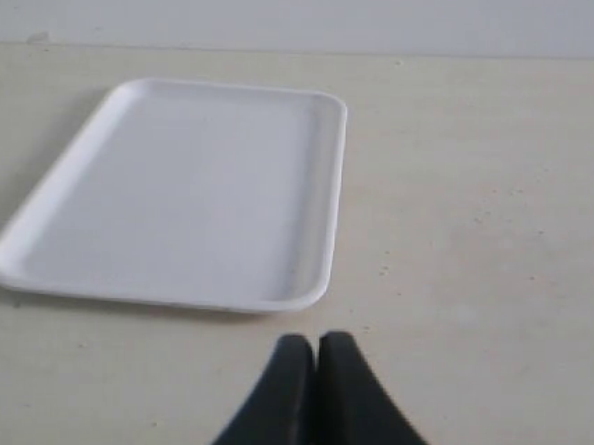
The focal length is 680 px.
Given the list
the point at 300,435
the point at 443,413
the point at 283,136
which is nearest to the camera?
the point at 300,435

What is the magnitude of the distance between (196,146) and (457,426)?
29.1 cm

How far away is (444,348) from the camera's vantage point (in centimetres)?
36.4

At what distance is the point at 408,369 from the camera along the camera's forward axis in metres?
0.352

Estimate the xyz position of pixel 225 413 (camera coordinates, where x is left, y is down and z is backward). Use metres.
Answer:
(0.033, 0.090, -0.327)

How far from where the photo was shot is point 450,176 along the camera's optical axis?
50.1cm

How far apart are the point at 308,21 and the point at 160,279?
0.350 meters

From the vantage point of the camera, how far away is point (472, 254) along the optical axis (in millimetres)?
429

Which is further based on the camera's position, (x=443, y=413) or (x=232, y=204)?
(x=232, y=204)

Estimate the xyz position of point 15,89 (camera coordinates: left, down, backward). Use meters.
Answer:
(0.235, -0.112, -0.582)

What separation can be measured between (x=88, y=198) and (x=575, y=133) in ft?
1.271

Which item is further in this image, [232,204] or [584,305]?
[232,204]

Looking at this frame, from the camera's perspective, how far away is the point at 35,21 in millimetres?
651

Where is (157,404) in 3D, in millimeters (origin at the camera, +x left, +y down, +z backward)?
(66, 86, -330)

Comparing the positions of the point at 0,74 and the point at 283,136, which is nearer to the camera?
the point at 283,136

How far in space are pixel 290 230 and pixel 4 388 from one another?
0.611ft

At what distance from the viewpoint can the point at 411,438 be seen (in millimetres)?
84

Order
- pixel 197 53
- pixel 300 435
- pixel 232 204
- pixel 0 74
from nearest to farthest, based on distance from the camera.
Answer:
pixel 300 435, pixel 232 204, pixel 0 74, pixel 197 53

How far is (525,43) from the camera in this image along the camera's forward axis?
665 mm

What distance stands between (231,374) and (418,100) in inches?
13.64

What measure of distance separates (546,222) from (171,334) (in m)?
0.259

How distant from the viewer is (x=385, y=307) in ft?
1.272

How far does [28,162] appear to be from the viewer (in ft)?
1.616
